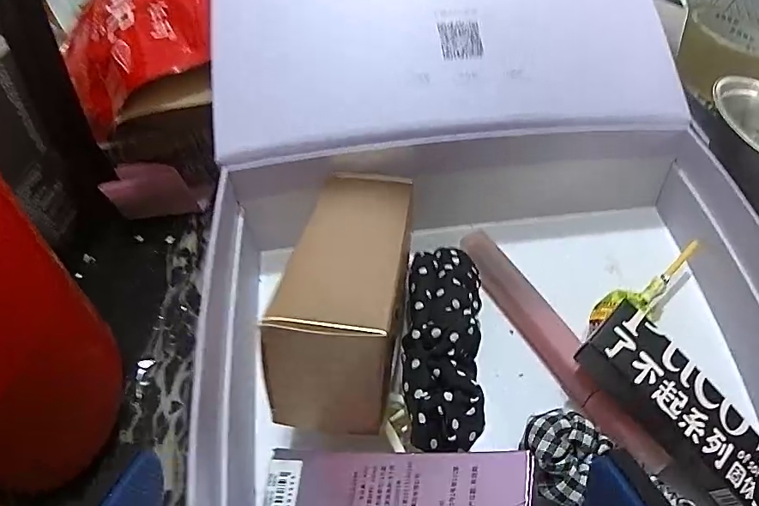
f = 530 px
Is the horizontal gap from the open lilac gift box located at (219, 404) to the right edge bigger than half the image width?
yes
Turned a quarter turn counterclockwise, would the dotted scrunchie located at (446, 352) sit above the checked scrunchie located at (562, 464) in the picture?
no
